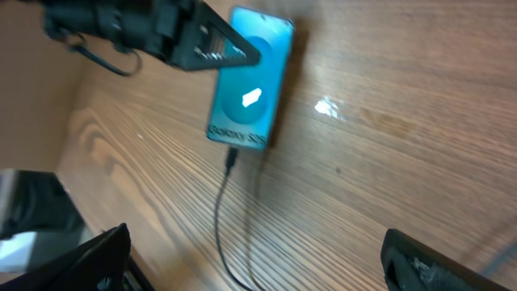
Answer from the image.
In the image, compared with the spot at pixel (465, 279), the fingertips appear higher.
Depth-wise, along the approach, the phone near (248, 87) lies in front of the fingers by 8.4 in.
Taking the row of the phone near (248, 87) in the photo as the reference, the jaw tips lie below it.
